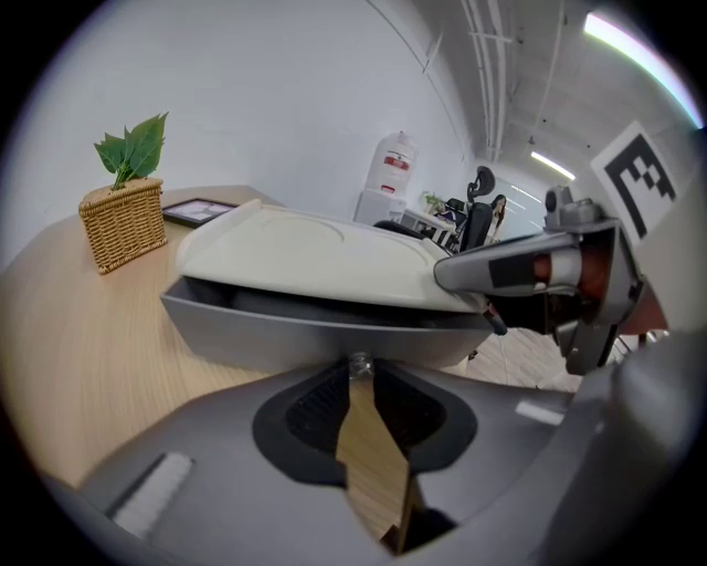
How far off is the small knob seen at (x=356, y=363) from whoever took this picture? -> 10.6 cm
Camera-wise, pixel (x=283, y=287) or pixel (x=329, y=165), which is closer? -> pixel (x=283, y=287)
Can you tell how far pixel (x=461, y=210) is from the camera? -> 269.7 cm
